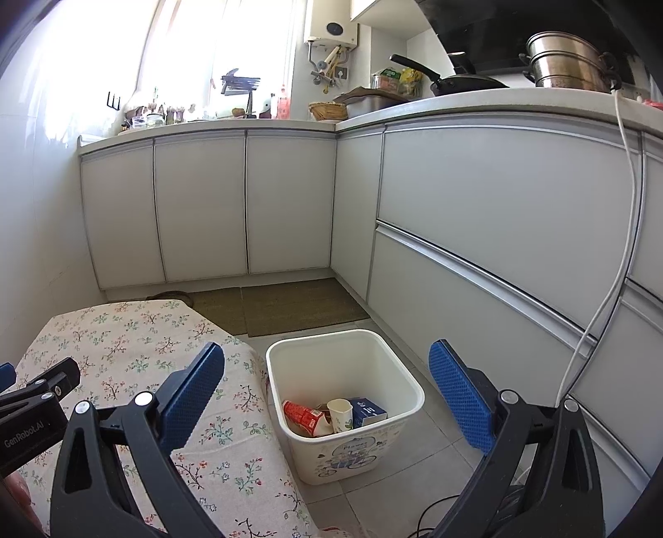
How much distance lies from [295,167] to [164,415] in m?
1.115

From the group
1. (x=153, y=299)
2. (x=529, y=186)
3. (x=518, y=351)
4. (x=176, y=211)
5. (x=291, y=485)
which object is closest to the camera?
(x=291, y=485)

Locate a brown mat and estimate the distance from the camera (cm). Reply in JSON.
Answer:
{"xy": [290, 304], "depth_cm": 110.7}

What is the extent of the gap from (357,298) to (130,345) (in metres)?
0.931

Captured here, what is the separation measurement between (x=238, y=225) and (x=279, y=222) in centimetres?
18.6

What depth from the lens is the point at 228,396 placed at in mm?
336

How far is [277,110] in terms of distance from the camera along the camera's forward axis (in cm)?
140.3

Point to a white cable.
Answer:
[612, 289]

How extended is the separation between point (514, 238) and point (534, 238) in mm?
45

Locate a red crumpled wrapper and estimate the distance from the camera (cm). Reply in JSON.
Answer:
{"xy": [301, 414], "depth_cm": 47.8}

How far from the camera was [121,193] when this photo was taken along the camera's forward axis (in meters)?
0.798

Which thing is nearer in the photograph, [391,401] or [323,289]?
[391,401]

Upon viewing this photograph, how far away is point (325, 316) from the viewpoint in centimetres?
103.9

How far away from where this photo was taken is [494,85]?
0.512 meters

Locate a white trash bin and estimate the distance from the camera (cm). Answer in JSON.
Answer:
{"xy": [344, 406], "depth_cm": 47.4}

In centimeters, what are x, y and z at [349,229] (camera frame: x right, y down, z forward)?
(9.6, -18.7, 104.8)

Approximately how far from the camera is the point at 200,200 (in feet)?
3.141

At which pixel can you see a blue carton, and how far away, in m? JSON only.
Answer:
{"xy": [367, 412], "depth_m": 0.453}

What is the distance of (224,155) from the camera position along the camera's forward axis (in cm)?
92.0

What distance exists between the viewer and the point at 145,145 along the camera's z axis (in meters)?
0.766

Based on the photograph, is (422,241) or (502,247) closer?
(502,247)

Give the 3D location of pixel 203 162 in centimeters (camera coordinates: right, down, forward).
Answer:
(-51.0, -46.1, 89.9)
